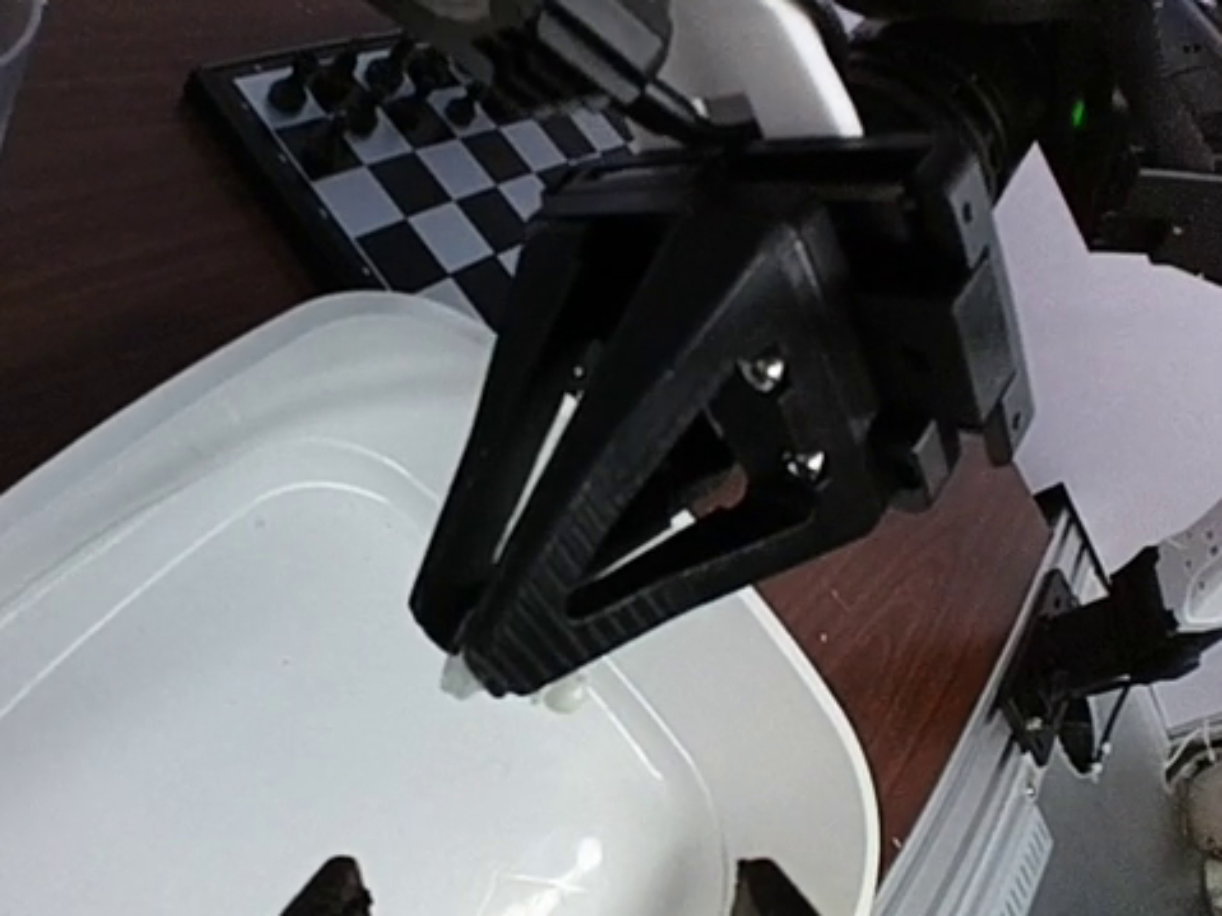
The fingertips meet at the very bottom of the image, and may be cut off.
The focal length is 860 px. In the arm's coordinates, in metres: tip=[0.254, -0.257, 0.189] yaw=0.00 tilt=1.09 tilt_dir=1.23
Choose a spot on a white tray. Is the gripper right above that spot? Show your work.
White tray: at (29, 802)
Where the gripper would land: (224, 902)
Offset right in the picture: about -0.062 m
Offset up in the picture: about 0.018 m
Picture right, in the arm's axes = (cos(yaw), sin(yaw)) = (cos(0.00), sin(0.00)) = (1.000, 0.000)
Picture up, in the arm's axes = (-sin(yaw), cos(yaw)) = (0.000, 1.000)
Move = offset right * picture right + offset up * picture up = -0.062 * (1.000, 0.000) + 0.018 * (0.000, 1.000) = (-0.062, 0.018) m
Goal = tip + move = (0.254, -0.257) + (-0.062, 0.018) = (0.192, -0.239) m
Length of the move = sqrt((-0.062)^2 + 0.018^2) = 0.065 m
Lined up (within 0.02 m)? 0.065 >= 0.02, so no
